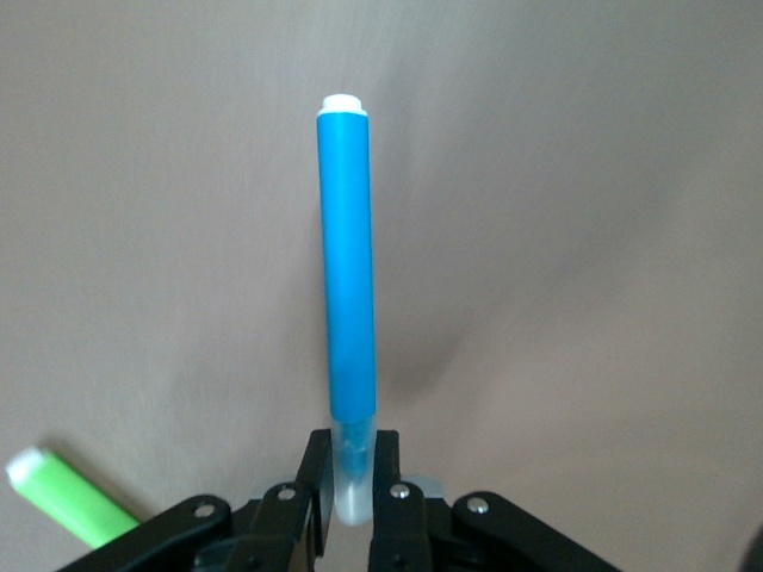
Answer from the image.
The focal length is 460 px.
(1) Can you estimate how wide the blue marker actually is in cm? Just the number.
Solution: 1.4
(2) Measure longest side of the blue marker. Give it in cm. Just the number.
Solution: 13.1
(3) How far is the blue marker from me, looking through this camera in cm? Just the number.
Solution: 12.7
